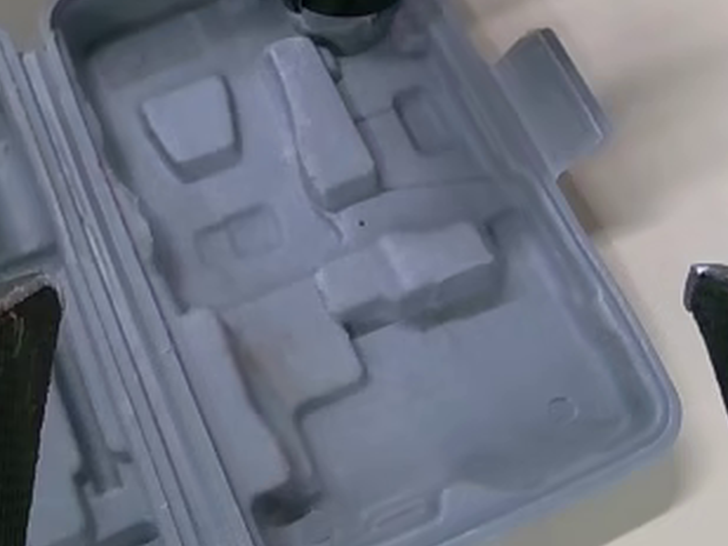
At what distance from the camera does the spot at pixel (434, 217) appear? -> 26.9 centimetres
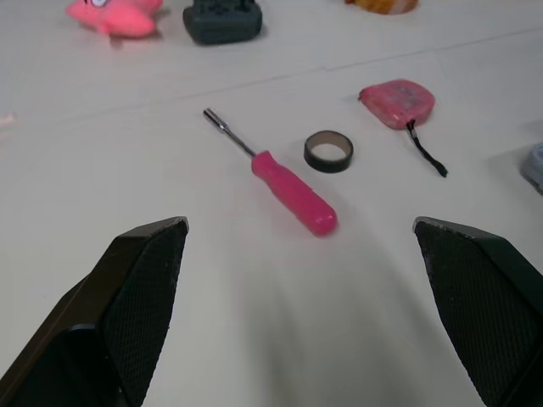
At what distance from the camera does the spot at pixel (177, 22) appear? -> 44.9 centimetres
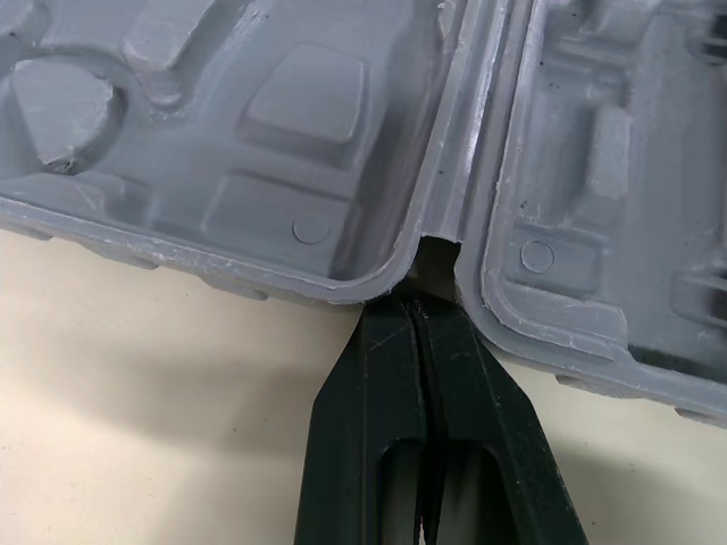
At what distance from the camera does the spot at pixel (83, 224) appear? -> 8.3 centimetres
